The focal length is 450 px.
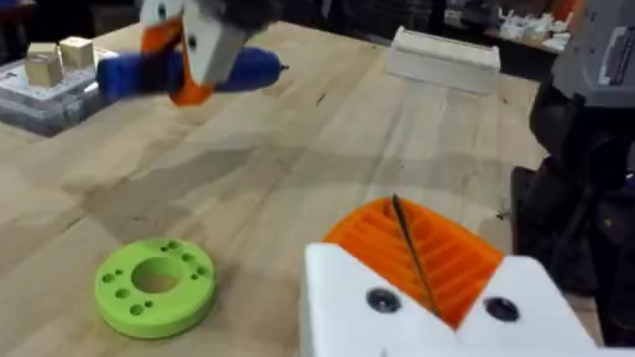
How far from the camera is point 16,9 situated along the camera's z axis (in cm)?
111.5

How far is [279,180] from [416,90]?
0.371m

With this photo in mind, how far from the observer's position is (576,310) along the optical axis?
1.283 feet

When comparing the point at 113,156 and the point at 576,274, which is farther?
the point at 113,156

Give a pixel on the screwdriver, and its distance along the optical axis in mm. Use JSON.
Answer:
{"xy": [247, 71], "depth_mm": 411}

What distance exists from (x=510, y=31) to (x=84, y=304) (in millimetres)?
1791

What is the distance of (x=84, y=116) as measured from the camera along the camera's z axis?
1.732ft

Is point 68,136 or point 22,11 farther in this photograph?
point 22,11

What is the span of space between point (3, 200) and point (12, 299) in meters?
0.125

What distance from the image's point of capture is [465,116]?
2.302ft

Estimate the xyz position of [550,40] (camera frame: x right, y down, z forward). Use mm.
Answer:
(859, -512, 1747)

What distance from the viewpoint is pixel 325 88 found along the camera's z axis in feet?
2.351

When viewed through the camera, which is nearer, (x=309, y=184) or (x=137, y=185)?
(x=137, y=185)

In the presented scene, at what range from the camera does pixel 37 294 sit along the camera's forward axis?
31.8 centimetres

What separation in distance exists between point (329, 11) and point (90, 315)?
69.98 inches

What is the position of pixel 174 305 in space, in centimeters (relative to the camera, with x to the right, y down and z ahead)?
(-10.0, 8.9, 30.7)

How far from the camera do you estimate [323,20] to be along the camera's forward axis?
1.909 meters

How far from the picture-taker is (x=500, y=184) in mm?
551
